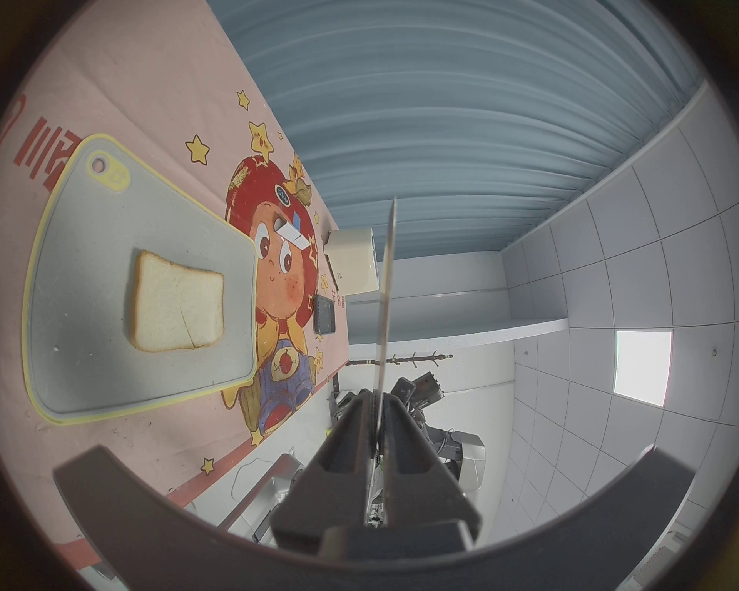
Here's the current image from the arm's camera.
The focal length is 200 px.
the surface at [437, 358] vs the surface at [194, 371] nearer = surface at [194, 371]
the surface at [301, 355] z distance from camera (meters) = 0.402
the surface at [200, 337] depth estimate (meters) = 0.154
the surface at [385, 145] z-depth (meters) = 0.934
